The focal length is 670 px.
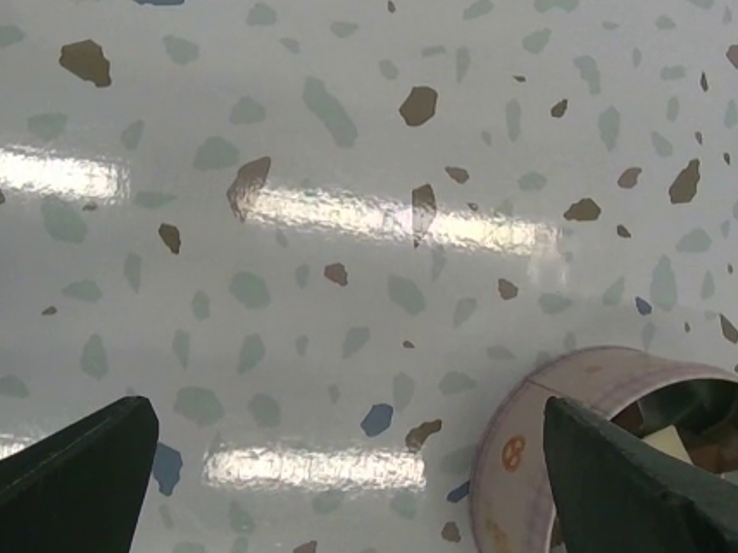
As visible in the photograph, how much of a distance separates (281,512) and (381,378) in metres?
0.070

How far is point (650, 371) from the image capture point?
0.856 ft

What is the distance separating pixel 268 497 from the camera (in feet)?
0.914

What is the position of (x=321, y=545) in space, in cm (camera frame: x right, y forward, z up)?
(-2.0, 28.5, -11.6)

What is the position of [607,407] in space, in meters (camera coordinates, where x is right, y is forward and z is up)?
(0.089, 0.247, -0.049)

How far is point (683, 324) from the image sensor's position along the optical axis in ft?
1.075

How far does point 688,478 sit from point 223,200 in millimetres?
211

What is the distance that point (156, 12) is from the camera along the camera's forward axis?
25.8cm

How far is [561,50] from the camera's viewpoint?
0.302 metres

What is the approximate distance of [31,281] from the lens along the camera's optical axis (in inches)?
9.90

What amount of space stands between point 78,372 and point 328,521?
119 mm

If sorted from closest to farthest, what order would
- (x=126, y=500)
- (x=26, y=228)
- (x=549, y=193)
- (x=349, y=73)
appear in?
(x=126, y=500) → (x=26, y=228) → (x=349, y=73) → (x=549, y=193)

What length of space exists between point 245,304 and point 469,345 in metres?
0.100

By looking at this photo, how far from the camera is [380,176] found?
28.4cm

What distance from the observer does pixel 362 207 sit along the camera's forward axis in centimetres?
28.3

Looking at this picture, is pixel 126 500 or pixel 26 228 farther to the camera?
pixel 26 228

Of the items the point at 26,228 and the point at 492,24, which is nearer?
the point at 26,228

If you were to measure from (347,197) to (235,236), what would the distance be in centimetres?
4.9

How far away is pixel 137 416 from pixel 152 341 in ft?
0.435

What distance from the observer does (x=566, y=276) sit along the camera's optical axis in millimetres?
309

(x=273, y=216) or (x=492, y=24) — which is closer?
(x=273, y=216)

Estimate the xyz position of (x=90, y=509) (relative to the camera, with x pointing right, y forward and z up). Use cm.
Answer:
(-4.7, 11.3, -4.0)

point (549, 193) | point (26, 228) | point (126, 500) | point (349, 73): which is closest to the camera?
point (126, 500)
